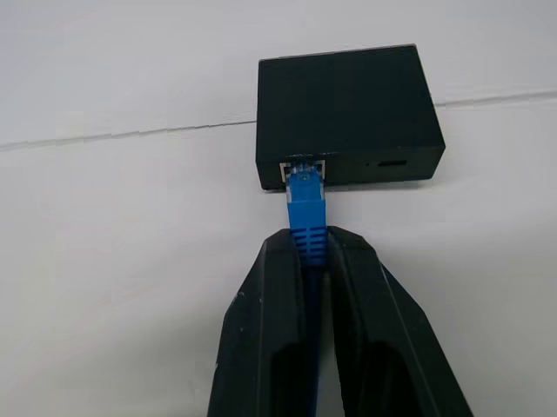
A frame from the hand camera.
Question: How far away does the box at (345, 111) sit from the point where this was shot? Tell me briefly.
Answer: Somewhere near 103 mm.

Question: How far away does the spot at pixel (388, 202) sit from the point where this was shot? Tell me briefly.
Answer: Somewhere near 112 mm.

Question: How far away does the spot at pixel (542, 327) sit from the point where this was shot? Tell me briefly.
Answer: Somewhere near 97 mm.

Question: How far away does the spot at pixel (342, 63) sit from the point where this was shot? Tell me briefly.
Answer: Somewhere near 112 mm.

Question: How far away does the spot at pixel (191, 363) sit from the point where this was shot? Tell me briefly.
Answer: Somewhere near 94 mm.

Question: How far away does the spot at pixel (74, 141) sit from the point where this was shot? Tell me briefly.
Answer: Somewhere near 144 mm.

